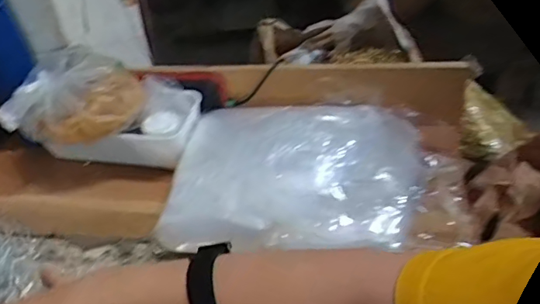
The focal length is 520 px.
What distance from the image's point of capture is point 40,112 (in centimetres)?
57.1

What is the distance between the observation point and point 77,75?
575 millimetres

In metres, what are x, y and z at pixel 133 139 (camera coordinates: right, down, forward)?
(-0.158, -0.015, 0.605)

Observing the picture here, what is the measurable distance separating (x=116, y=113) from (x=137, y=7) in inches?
11.44

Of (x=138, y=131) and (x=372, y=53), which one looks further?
(x=372, y=53)

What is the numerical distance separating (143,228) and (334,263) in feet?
0.995

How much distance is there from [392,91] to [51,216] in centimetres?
42.3

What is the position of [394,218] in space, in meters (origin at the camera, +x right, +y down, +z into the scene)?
(0.117, 0.062, 0.489)

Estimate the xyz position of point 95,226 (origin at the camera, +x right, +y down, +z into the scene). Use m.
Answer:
(-0.202, 0.085, 0.602)

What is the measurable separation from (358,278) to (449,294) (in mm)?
59

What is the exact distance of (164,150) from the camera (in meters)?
0.614

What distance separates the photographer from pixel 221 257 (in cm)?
40.8

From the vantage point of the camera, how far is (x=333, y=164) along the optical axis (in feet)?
1.735

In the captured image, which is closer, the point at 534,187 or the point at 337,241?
the point at 337,241

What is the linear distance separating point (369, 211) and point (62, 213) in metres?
0.354

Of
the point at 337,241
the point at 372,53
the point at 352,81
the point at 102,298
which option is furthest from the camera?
the point at 372,53

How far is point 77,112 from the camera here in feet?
1.885

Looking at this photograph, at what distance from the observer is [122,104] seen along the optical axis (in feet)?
1.926

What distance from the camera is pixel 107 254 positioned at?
0.560 metres

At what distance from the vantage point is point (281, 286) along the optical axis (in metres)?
0.367

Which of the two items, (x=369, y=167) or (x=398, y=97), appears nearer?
(x=369, y=167)

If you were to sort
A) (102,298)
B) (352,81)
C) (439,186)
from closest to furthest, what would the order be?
(102,298) < (439,186) < (352,81)

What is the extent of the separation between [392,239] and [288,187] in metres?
0.112
